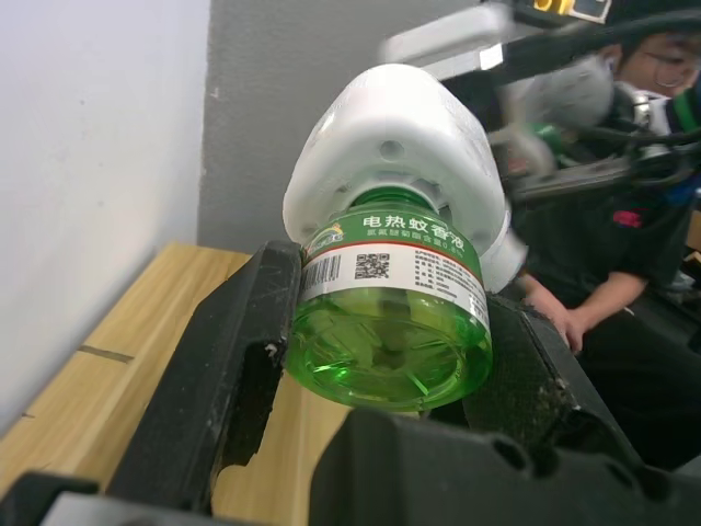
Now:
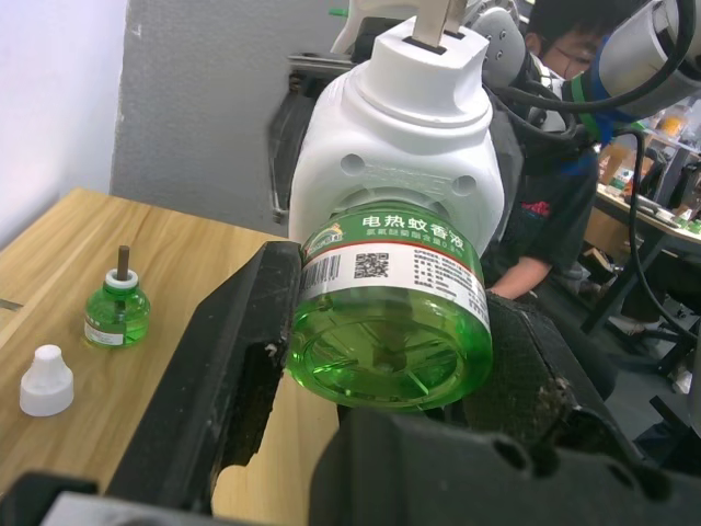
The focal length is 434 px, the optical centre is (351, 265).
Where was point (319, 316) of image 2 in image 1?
moved
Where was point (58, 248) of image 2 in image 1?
[158, 300]
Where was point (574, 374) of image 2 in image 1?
on the gripper
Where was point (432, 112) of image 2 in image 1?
moved
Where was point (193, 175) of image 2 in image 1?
[270, 218]
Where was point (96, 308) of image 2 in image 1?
hidden
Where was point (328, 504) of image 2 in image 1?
on the gripper
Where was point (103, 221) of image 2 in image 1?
[194, 272]
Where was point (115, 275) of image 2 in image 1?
hidden
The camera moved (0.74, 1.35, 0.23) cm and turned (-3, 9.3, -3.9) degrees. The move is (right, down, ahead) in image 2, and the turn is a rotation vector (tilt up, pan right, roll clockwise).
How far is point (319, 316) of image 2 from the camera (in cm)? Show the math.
Match in image 1: it moved, so can't triangulate
Depth by eye ≈ 7.6 cm
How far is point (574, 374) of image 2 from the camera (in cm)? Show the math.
Match in image 1: it moves with the camera, so can't triangulate
Depth by eye ≈ 6.9 cm
